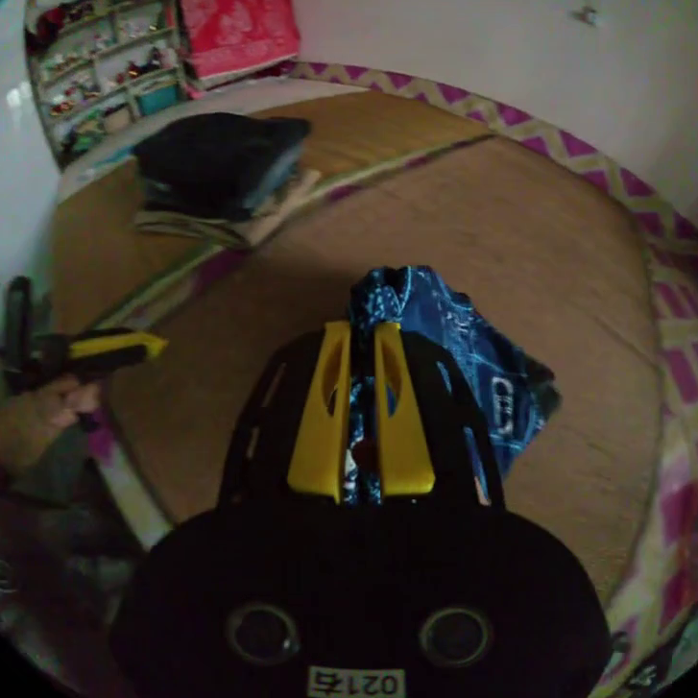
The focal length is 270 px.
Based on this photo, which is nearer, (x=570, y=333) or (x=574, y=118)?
(x=570, y=333)

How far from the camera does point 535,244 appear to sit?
666 millimetres

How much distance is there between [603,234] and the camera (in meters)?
0.758

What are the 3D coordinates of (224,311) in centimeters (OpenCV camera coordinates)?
(-24.9, -7.1, 50.9)

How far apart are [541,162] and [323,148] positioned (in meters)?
1.257

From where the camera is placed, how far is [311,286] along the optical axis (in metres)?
0.543

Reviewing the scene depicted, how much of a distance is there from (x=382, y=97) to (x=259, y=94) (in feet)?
3.234

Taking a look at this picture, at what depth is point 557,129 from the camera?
3.411ft

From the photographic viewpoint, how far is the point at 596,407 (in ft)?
1.392

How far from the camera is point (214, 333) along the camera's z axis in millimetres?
485

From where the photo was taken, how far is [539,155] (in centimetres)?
115.3

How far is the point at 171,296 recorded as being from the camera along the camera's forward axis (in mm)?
526

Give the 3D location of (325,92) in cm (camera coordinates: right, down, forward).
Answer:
(-21.3, -192.9, 150.1)

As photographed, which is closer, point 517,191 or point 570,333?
point 570,333

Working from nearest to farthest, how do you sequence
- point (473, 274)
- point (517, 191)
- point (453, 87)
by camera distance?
1. point (473, 274)
2. point (517, 191)
3. point (453, 87)

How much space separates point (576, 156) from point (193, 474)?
2.292 metres

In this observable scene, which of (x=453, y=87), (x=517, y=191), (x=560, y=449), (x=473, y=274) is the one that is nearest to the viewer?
(x=560, y=449)

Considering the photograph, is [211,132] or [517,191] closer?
[211,132]

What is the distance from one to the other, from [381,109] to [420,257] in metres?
1.402

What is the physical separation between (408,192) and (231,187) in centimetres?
53.1

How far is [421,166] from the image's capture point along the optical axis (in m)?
0.854

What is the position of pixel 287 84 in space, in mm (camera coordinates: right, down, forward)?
(-608, -2345, 1706)

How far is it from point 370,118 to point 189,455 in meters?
1.638
